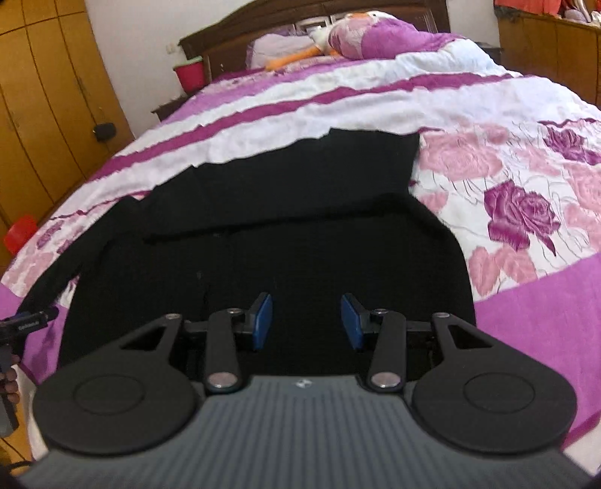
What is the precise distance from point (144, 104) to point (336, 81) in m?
2.318

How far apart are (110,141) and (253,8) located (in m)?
1.705

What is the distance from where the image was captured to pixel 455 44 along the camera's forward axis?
2.141ft

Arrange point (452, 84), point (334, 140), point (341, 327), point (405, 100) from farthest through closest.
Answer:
point (452, 84) > point (405, 100) > point (334, 140) > point (341, 327)

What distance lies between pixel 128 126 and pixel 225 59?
1.298 m

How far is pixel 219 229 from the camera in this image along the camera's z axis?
0.964ft

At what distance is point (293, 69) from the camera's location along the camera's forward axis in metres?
1.226

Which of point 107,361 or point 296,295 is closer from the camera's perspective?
point 107,361

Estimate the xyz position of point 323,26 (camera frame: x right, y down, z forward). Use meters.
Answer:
(0.134, -1.479, 1.606)

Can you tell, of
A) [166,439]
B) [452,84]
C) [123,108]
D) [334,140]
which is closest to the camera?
[166,439]

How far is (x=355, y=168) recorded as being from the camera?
321 mm

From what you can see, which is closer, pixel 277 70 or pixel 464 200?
pixel 464 200

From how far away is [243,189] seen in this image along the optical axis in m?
0.355

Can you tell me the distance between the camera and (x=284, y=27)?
64.68 inches

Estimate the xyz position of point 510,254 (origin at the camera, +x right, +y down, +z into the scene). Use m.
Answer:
(0.168, 0.017, 0.183)

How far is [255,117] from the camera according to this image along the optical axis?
616 mm

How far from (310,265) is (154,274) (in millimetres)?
171

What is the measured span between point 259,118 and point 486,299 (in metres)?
0.590

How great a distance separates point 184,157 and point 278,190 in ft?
1.032

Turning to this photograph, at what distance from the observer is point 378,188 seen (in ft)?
0.913

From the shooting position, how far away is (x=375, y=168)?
308mm

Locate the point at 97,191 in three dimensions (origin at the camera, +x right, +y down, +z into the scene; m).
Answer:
(-0.551, -0.112, 0.591)

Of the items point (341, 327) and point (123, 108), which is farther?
point (123, 108)
